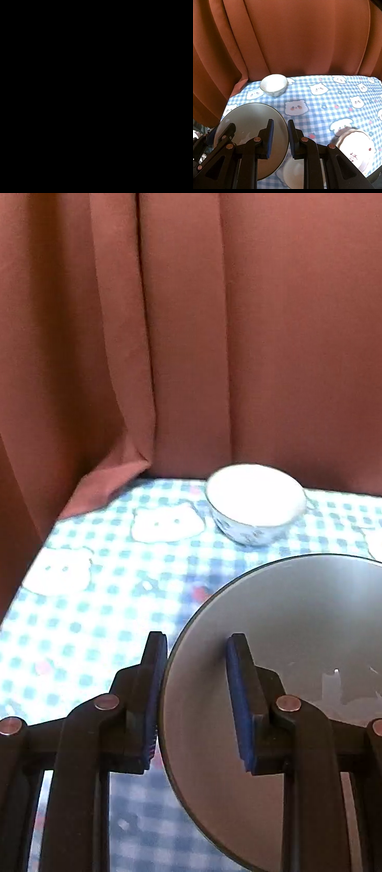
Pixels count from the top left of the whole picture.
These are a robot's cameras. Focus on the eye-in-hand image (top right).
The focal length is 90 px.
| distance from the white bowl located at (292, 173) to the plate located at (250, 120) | 0.227 m |
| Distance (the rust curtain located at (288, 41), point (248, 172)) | 0.420 m |
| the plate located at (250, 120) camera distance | 0.139 m |
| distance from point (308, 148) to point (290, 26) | 0.395 m |
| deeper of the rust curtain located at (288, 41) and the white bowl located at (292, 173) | The rust curtain |
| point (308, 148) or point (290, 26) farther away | Point (290, 26) |
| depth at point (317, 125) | 0.312 m |
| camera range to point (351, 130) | 0.235 m |
